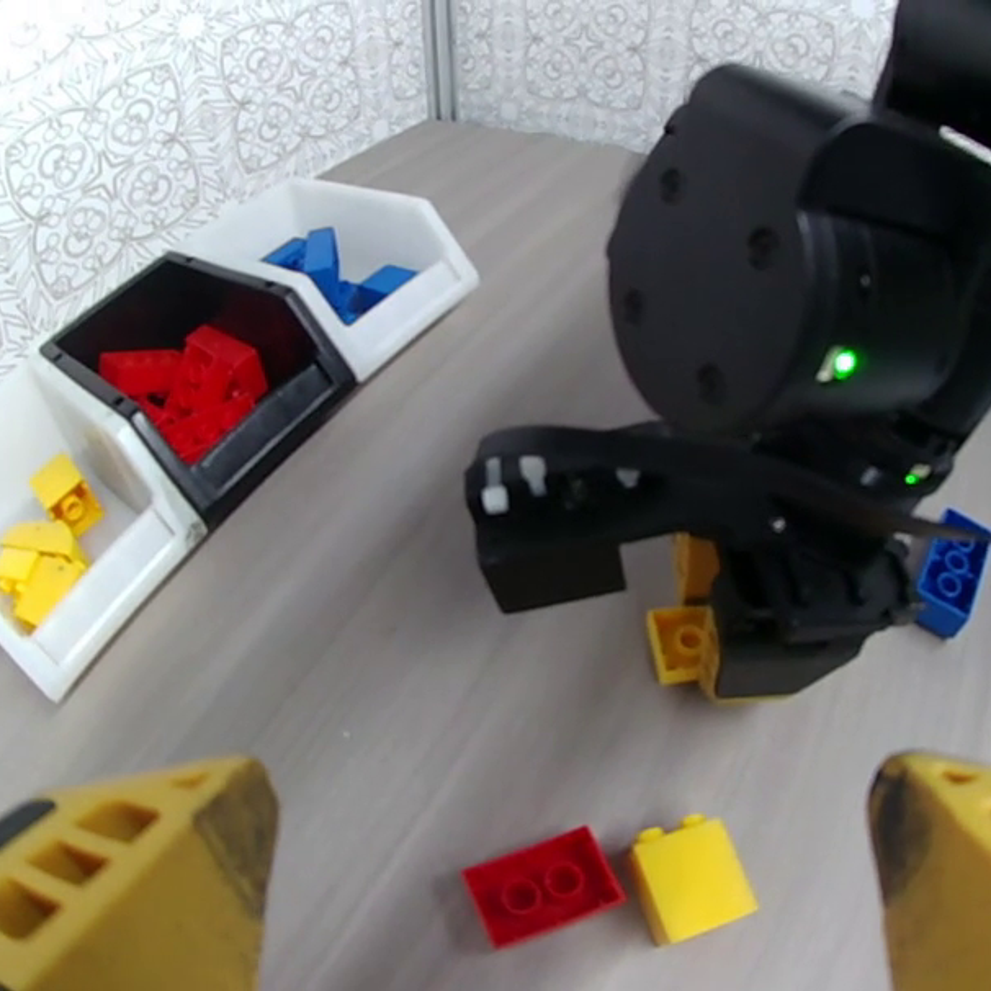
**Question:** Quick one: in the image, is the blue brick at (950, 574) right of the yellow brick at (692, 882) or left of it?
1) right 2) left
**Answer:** 1) right

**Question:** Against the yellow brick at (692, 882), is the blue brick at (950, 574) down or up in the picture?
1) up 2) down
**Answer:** 1) up

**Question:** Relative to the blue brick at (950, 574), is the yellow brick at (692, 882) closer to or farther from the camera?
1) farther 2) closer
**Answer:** 2) closer

